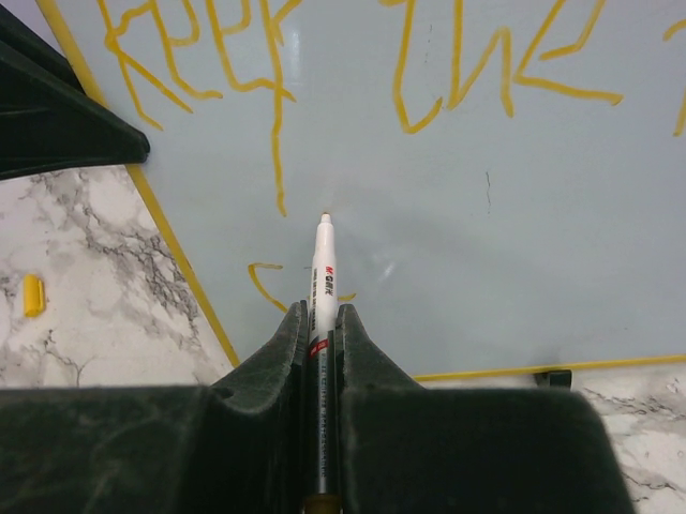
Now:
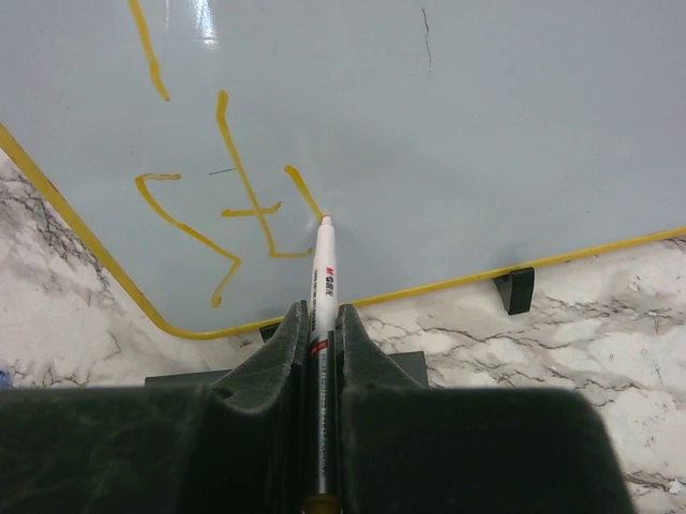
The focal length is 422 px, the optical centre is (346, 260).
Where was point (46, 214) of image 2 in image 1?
[154, 267]
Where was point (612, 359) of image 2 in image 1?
[648, 456]
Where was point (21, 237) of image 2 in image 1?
[132, 284]
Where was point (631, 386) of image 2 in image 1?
[667, 486]
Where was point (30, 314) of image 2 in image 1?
[132, 350]
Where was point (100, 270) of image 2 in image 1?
[191, 319]
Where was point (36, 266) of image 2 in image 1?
[141, 310]
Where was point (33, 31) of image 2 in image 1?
[207, 168]
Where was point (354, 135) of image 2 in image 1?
[422, 244]
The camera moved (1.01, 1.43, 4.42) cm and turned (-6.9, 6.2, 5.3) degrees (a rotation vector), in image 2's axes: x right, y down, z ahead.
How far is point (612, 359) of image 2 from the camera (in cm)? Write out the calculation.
Match in image 1: (648, 456)
Lens distortion: small
With the camera's turn undone = (648, 456) rotated by (6.9, -6.2, -5.3) degrees = (586, 363)
Shift in x = 586 − 612 = -26 px
Pixels from centre = 586 − 346 = 240 px
Depth = (focal length × move right − pixels from centre × move ahead) ÷ shift = (422 × 1.01 − 240 × 4.42) ÷ (-26) = (426.22 − 1060.8) ÷ (-26) = -634.58 ÷ (-26) = 24.4 cm
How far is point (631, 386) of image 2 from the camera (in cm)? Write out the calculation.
Match in image 1: (667, 486)
Lens distortion: small
With the camera's turn undone = (667, 486) rotated by (6.9, -6.2, -5.3) degrees = (602, 387)
Shift in x = 602 − 631 = -29 px
Pixels from centre = 602 − 346 = 256 px
Depth = (focal length × move right − pixels from centre × move ahead) ÷ shift = (422 × 1.01 − 256 × 4.42) ÷ (-29) = (426.22 − 1131.52) ÷ (-29) = -705.3 ÷ (-29) = 24.3 cm
